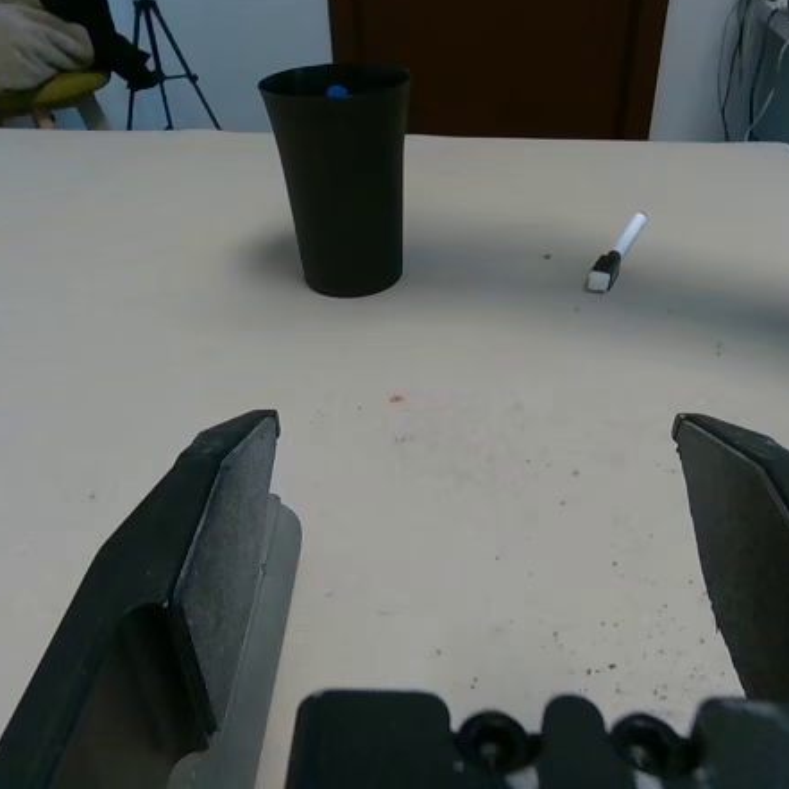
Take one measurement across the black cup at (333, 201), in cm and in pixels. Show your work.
Actual span ~ 12.9 cm
Edges: (333, 65), (333, 296)
Span in pixels = 296 - 65 = 231 px
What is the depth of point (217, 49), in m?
2.15
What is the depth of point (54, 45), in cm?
138.3
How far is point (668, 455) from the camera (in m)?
0.28
